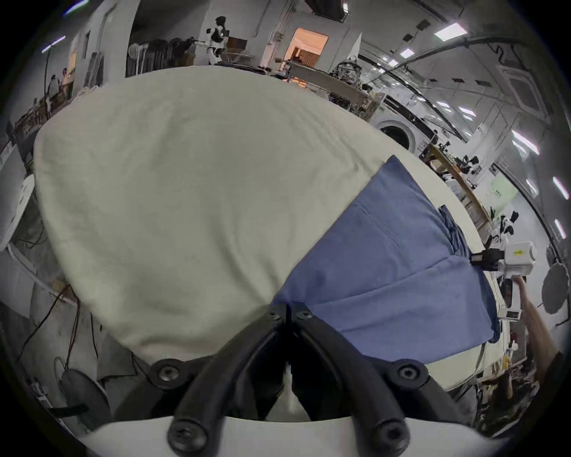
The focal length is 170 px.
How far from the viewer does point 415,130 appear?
103.4 cm

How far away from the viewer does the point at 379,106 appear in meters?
1.034

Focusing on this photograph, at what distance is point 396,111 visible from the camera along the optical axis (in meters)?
1.002

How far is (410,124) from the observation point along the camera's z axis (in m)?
1.018

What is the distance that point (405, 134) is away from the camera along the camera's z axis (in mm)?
1122

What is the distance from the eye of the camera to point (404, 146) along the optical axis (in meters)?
1.229
